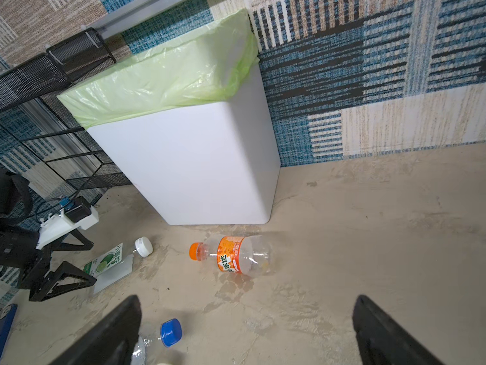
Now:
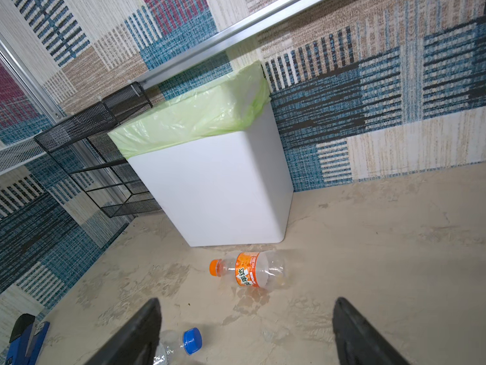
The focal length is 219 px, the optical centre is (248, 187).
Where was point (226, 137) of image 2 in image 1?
[205, 107]
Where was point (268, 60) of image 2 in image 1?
[257, 9]
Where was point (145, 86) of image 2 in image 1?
[104, 35]
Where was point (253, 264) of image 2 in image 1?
[236, 251]
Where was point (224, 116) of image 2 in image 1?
[201, 83]
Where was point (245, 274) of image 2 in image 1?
[227, 262]
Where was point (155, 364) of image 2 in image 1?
[133, 356]
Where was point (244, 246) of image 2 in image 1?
[227, 226]
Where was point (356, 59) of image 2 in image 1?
[362, 14]
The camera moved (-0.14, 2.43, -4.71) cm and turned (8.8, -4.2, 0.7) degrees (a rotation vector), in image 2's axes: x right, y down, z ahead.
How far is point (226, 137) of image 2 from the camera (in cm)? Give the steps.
In image 1: (205, 107)
Lens distortion: small
Corrected for the turn = (205, 107) rotated by (-8.8, 4.2, -0.7) degrees = (222, 144)
Disparity in y = 144 - 137 = 7 px, too small to triangulate
Estimated depth ≈ 35.5 cm
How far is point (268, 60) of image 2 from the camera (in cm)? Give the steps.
In image 1: (257, 9)
Lens distortion: small, but non-square pixels can throw off triangulation
Estimated depth ≈ 47.1 cm
